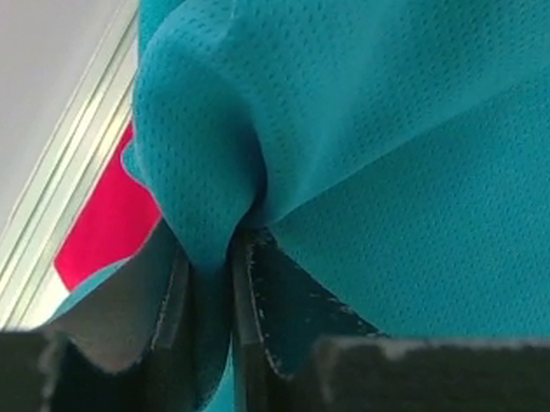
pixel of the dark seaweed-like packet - Dark seaweed-like packet not found
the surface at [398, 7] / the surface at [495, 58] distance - 24 mm
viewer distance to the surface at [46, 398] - 42 mm
